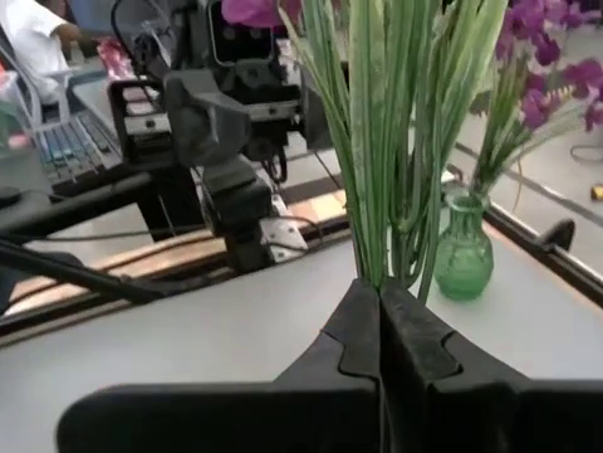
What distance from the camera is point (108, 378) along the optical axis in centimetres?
48.3

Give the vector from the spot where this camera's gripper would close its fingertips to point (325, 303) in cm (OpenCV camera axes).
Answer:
(1.3, 8.1, 41.6)

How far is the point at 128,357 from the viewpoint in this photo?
1.648 feet

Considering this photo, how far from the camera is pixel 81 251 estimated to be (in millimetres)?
748

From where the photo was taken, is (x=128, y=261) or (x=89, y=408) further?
(x=128, y=261)

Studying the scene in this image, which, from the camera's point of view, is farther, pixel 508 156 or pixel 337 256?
pixel 337 256

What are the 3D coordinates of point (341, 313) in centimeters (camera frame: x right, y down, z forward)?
(0.8, 1.8, 8.1)

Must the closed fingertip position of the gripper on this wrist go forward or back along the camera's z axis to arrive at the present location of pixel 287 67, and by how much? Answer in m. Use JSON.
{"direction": "forward", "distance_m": 0.195}

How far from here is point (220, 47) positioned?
292mm

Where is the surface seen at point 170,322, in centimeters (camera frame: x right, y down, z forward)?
(-16.8, 12.4, 53.8)

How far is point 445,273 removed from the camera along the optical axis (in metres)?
0.48

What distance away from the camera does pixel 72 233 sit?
0.79 metres

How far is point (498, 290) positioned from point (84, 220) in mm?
705

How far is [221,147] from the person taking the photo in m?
0.24

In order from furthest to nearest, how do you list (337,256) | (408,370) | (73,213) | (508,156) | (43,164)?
1. (43,164)
2. (73,213)
3. (337,256)
4. (508,156)
5. (408,370)

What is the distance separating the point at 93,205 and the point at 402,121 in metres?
0.77

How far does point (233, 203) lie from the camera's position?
518 mm

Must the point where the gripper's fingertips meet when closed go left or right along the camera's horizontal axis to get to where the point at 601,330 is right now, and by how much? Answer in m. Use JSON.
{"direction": "right", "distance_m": 0.315}

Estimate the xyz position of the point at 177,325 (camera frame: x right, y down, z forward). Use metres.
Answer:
(-0.157, 0.126, 0.532)

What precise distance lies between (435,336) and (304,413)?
4.2 cm

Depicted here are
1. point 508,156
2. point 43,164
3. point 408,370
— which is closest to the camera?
point 408,370

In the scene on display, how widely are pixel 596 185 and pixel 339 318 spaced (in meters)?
2.64

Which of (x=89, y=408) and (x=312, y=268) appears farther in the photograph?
(x=312, y=268)

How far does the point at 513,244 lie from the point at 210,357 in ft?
1.43

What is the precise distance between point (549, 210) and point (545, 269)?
1799 mm

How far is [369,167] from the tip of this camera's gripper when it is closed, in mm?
35

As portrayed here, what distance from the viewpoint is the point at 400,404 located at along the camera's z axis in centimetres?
7.5
